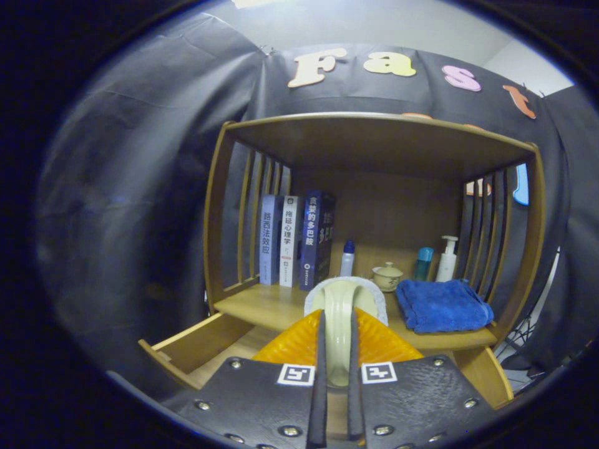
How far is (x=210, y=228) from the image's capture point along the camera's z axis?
33.9 cm

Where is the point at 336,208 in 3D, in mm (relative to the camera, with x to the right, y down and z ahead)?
(110, -55, 602)

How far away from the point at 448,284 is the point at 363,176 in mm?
419

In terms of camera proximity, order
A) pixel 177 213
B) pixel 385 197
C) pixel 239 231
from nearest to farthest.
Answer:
1. pixel 239 231
2. pixel 385 197
3. pixel 177 213

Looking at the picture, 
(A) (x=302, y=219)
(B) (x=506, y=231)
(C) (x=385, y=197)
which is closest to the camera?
(B) (x=506, y=231)

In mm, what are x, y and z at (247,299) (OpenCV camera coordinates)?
(-116, 177, 395)

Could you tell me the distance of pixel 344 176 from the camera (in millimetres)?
597

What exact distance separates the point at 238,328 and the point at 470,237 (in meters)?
0.621

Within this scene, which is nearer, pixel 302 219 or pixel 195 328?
pixel 195 328

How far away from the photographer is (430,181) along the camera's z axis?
1.657 feet

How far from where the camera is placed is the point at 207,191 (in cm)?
33.3

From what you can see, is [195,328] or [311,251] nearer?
[195,328]

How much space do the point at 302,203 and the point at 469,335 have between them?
0.478 meters

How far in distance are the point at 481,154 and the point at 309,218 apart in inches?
15.78

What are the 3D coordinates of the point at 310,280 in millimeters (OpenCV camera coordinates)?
(22, 152, 465)

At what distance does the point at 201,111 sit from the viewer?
56.6 centimetres

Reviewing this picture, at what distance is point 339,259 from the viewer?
0.594 meters

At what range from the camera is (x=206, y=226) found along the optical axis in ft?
1.088

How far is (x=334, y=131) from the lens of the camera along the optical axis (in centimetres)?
32.2

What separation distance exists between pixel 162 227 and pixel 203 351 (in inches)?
18.39

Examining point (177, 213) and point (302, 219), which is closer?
point (302, 219)

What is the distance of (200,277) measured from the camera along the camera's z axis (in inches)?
28.18

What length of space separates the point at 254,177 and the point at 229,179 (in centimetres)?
32.2
